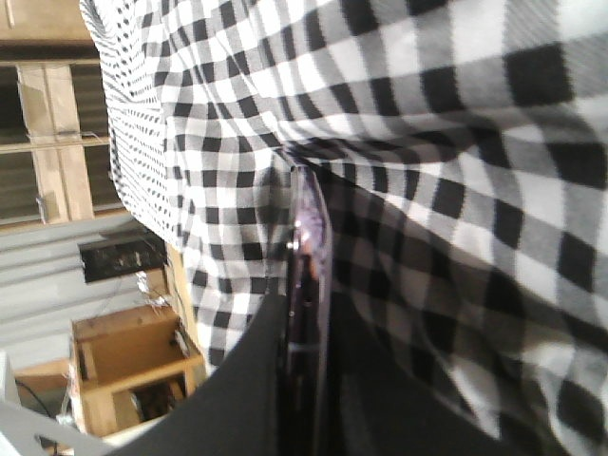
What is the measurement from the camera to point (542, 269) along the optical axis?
103 millimetres

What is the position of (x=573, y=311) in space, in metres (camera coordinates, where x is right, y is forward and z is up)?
(0.056, 0.099, -0.020)

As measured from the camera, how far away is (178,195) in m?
0.31

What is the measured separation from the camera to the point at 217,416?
2.60 inches

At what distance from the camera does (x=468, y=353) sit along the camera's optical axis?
0.13 meters

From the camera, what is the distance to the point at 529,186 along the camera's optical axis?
0.10 m

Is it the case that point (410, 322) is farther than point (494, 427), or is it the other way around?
point (410, 322)

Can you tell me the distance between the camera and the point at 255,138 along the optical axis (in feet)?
0.78

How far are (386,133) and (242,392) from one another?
0.08 meters

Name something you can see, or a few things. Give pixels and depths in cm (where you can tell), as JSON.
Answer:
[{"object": "phone", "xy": [306, 246], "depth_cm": 11.3}, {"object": "shelf", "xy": [53, 143]}]

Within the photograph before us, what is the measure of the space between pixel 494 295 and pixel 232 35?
146 millimetres

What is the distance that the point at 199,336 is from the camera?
0.27 metres

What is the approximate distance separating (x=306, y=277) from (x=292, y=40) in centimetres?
7.7

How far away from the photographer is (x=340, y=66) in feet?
0.42

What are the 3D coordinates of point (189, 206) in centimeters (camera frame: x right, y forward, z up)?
(-7.0, 28.7, 0.4)

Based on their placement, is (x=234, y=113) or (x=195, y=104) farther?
(x=195, y=104)

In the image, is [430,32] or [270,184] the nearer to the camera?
[430,32]

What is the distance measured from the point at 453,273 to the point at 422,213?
0.02 metres
